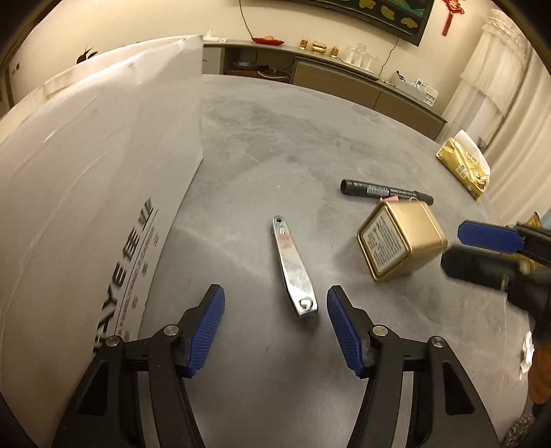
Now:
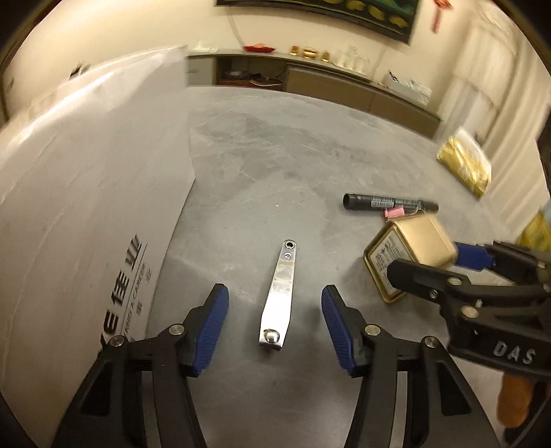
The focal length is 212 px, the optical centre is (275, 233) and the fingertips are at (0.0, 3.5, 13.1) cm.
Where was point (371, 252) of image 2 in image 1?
[363, 231]
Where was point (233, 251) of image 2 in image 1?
[235, 223]
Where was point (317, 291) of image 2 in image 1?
[311, 264]
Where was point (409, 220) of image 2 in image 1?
[401, 204]
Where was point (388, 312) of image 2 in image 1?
[377, 290]
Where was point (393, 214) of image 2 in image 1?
[387, 199]
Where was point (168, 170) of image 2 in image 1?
[180, 146]
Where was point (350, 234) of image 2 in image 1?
[346, 216]
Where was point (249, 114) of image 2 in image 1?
[255, 102]
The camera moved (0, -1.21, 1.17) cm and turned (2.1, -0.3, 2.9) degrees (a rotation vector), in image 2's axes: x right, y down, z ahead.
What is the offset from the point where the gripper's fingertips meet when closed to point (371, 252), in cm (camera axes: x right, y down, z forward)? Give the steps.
Match in image 1: (363, 231)
Lens distortion: small
Without the rotation = (363, 231) rotated by (-2.1, 0.3, -2.9) degrees = (364, 234)
Shift in y = 234 − 252 = -18 px
Pixels from centre = 234 − 233 = 1 px
Depth = (focal length × move down − pixels from centre × move ahead) / shift = (212 × (-1.21) − 1 × 1.17) / (-18) = (-256.52 − 1.17) / (-18) = -257.69 / (-18) = 14.3 cm
Right of the camera ≈ 7.0 cm
Down from the camera ≈ 1.4 cm
Offset = (right, down, depth) − fingertips = (7.0, 1.4, 14.3) − (0.0, 3.5, 13.1) = (7.0, -2.1, 1.2) cm
Between the fingers? no
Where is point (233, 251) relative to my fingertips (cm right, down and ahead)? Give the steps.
Match in image 1: (235, 223)
Lens distortion: small
Without the rotation = (235, 223) rotated by (-2.1, 0.3, -2.9) degrees = (236, 233)
Shift in y = 233 − 251 = -18 px
Pixels from centre = 233 − 233 = 0 px
Depth = (focal length × move down − pixels from centre × move ahead) / shift = (212 × (-1.21) − 0 × 1.17) / (-18) = (-256.52 − 0) / (-18) = -256.52 / (-18) = 14.3 cm
Right of the camera = (x − centre x) × depth / focal length = (233 − 275) × 14.3 / 212 = -2.8 cm
Down from the camera = (y − centre y) × depth / focal length = (251 − 233) × 14.3 / 212 = 1.2 cm
Offset = (right, down, depth) − fingertips = (-2.8, 1.2, 14.3) − (0.0, 3.5, 13.1) = (-2.8, -2.3, 1.2) cm
Between the fingers? no
